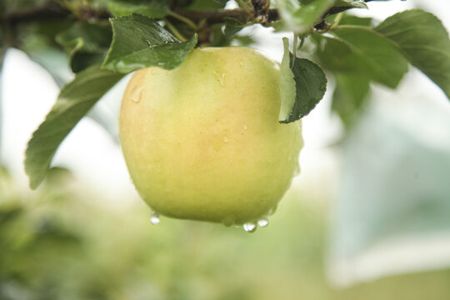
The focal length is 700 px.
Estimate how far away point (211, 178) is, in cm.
29.1
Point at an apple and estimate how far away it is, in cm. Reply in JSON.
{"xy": [209, 137], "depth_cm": 28.6}
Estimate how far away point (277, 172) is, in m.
0.302
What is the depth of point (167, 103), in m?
0.285
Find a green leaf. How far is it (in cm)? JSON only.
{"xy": [65, 118], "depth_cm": 30.3}
